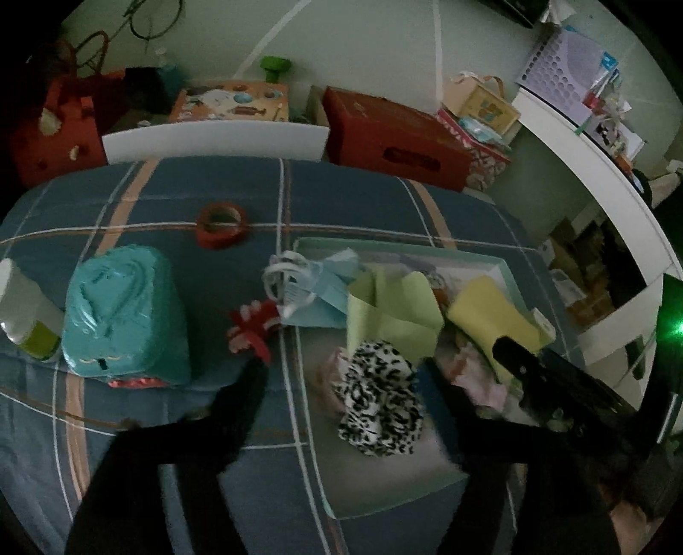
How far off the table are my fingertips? 83 millimetres
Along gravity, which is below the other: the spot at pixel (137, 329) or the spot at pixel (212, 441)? the spot at pixel (137, 329)
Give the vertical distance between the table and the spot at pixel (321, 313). 36 millimetres
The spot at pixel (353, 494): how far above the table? 0 millimetres
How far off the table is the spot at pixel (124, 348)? 82 millimetres
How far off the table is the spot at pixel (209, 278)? 0 millimetres
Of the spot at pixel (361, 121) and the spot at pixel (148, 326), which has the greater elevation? the spot at pixel (148, 326)
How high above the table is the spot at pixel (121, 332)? 82 millimetres
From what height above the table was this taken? 208 millimetres
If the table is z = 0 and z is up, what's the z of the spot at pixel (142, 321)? 83 millimetres
